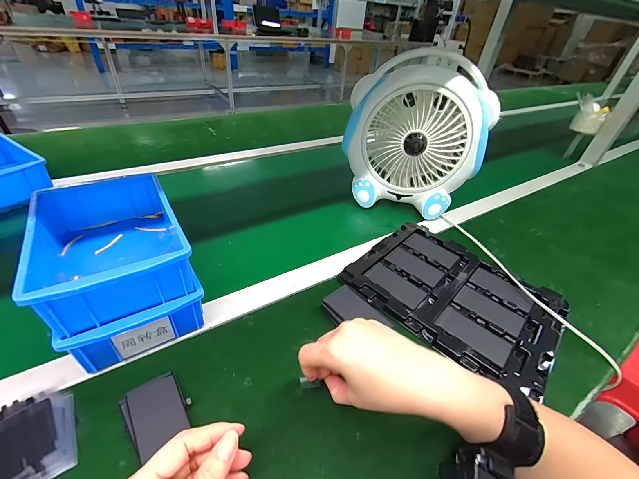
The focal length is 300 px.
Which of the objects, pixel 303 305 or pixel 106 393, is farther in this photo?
pixel 303 305

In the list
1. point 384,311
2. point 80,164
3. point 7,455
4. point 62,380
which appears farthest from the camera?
point 80,164

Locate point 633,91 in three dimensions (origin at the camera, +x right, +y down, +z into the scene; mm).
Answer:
(1038, -489, 990)

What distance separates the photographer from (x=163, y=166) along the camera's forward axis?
69.6cm

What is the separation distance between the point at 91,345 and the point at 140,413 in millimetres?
80

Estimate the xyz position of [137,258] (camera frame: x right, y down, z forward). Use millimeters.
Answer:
(-221, 22, 363)

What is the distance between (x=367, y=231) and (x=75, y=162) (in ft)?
2.243

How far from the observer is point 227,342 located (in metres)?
0.357

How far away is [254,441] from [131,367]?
0.514ft

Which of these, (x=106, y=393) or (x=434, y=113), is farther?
(x=434, y=113)

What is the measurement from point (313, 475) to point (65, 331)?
0.256 m

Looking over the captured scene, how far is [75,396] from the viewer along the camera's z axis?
11.67 inches

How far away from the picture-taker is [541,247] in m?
0.591

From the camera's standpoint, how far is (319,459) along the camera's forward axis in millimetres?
272

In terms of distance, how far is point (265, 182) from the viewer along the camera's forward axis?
2.388 ft

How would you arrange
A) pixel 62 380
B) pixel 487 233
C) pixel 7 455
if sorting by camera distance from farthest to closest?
pixel 487 233 → pixel 62 380 → pixel 7 455

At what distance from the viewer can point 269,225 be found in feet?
2.468

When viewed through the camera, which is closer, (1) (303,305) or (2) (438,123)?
(1) (303,305)

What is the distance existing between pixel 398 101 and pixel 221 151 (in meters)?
0.477

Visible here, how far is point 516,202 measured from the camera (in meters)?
0.683

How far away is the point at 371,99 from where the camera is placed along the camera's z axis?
537mm

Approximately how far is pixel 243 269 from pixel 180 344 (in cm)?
41.4

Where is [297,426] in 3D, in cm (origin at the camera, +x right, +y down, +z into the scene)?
(-2.2, 18.1, 29.1)
